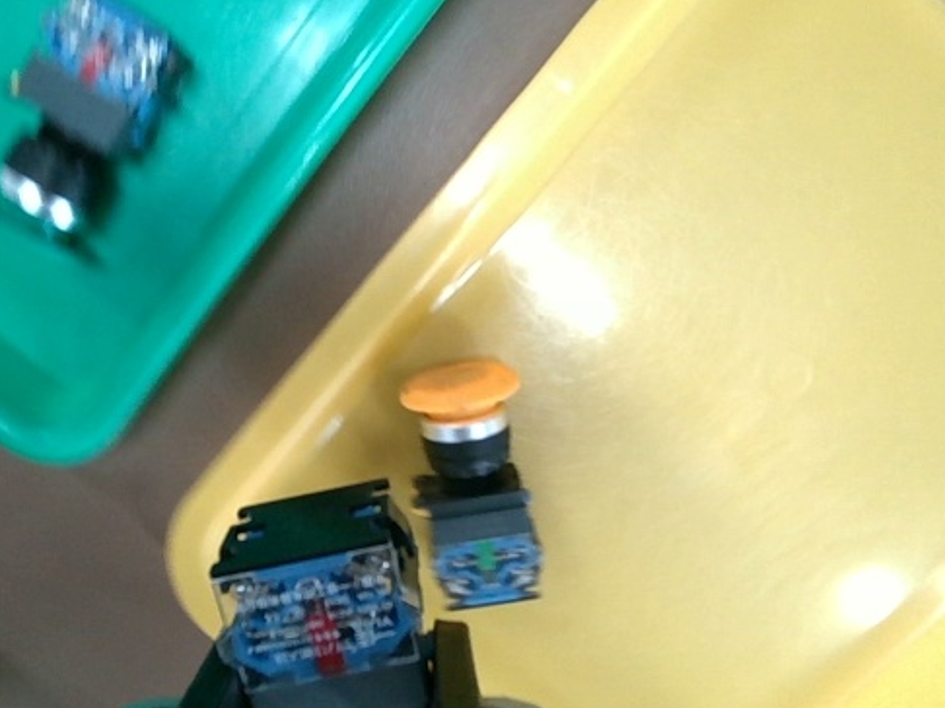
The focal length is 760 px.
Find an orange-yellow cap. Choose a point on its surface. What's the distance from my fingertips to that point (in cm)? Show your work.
Where the fingertips would meet: pixel (348, 670), depth ≈ 16.4 cm
Orange-yellow cap: pixel (463, 391), depth ≈ 23.5 cm
Ahead = object depth − fingertip depth = 23.5 − 16.4 = 7.1 cm
Right of the fingertips ≈ 3.1 cm
Down from the fingertips ≈ -6.1 cm
Total distance = √(ahead² + right² + down²) = √(7.1² + 3.1² + (-6.1)²) = 9.9 cm
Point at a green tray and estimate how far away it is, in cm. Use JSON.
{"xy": [49, 343], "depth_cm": 26.6}
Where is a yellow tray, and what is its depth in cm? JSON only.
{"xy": [728, 236], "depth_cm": 25.0}
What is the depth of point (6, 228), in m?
0.258
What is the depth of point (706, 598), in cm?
27.9
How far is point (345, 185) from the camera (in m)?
0.251
